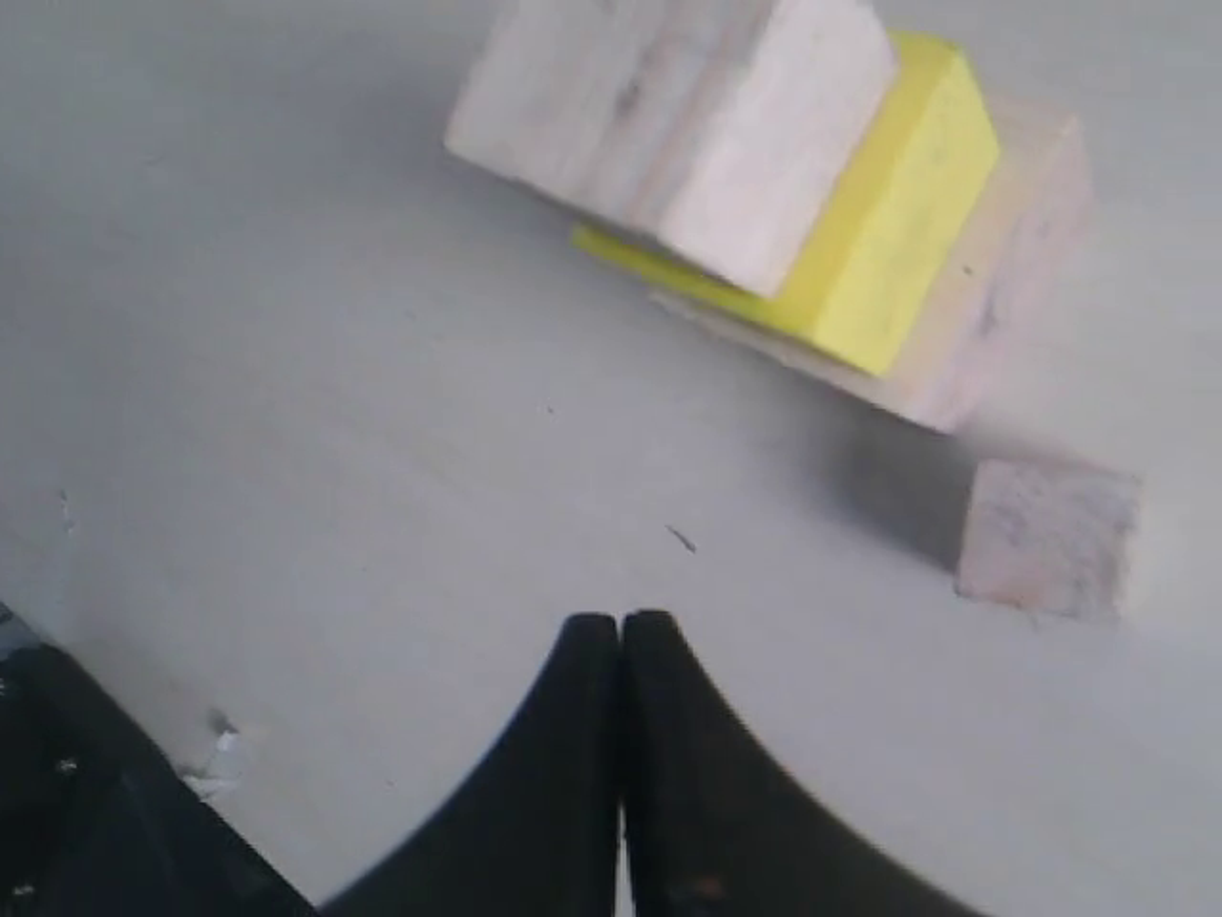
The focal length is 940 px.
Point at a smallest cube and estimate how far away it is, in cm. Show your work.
Position in the image: (1051, 530)
Edges: (1037, 609), (1060, 466)
Apparent size = √((1060 - 1037)² + (609 - 466)²) = 145 px
Physical size ≈ 3.7 cm
Depth = focal length × physical size / apparent size = 940 × 3.7 / 145 = 24.0 cm
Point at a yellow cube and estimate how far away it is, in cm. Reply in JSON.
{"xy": [905, 195], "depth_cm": 18.2}
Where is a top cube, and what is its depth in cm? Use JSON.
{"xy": [701, 125], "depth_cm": 13.7}
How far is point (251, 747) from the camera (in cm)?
43.6
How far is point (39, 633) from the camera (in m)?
0.526
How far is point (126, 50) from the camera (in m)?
0.534
